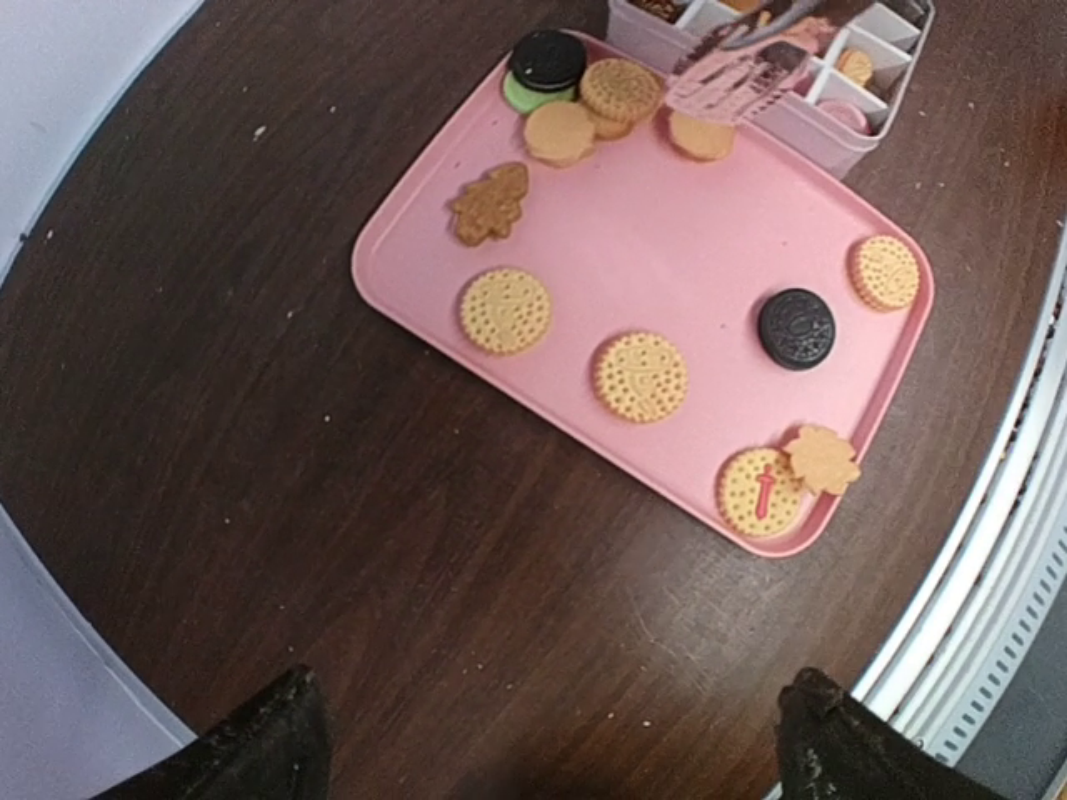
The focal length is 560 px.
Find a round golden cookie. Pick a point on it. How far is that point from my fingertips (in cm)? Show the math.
Where the fingertips would meet: pixel (554, 708), depth ~ 9.3 cm
Round golden cookie: pixel (505, 307), depth ~ 29.2 cm
Ahead = object depth - fingertip depth = 29.2 - 9.3 = 19.9 cm
Right of the fingertips ~ -2.3 cm
Down from the fingertips ~ -11.1 cm
Straight-line distance = sqrt(ahead**2 + right**2 + down**2) = sqrt(19.9**2 + (-2.3)**2 + (-11.1)**2) = 22.9 cm
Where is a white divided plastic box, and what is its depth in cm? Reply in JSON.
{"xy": [894, 40], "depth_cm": 27.4}
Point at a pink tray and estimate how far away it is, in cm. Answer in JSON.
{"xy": [646, 237], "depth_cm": 30.3}
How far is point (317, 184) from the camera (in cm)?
31.3
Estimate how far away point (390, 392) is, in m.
0.30
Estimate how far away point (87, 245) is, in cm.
31.6
